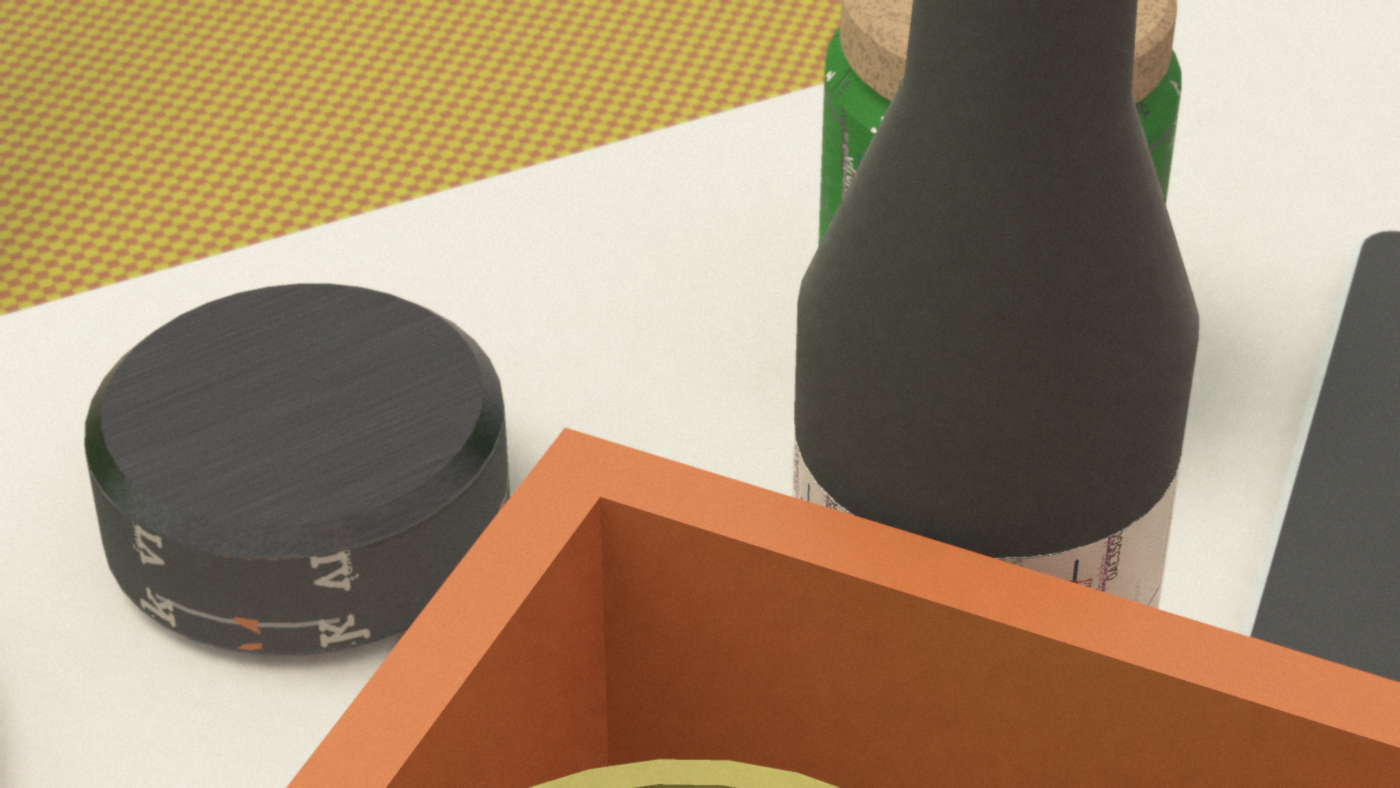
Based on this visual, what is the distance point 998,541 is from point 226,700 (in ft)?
0.65

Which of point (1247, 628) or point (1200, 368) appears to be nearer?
point (1247, 628)

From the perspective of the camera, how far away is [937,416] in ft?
1.27

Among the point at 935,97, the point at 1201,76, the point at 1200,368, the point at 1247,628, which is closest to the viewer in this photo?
the point at 935,97

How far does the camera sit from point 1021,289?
378 mm

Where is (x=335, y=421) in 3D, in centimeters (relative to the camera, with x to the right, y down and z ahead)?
(-7.3, 0.6, 54.7)

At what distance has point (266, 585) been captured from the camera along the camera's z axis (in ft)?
1.73

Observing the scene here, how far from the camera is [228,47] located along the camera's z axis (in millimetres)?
2128

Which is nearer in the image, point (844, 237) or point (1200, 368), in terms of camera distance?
point (844, 237)

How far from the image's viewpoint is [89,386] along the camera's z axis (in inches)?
24.04

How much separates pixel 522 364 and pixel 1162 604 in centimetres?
15.5

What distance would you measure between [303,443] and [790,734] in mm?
162

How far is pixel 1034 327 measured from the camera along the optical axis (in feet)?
1.25

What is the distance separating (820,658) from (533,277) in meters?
0.25

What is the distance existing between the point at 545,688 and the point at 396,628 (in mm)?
145

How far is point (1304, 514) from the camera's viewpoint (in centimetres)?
56.6

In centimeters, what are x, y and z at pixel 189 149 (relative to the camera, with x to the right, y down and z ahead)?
(-37.8, -18.1, 202.0)

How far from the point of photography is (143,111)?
2059 mm

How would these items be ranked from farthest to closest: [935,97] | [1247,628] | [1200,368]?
1. [1200,368]
2. [1247,628]
3. [935,97]

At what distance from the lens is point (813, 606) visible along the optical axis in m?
0.40

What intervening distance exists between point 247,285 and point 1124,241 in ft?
1.01

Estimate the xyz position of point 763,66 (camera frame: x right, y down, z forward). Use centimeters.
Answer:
(4.9, -25.3, 210.7)
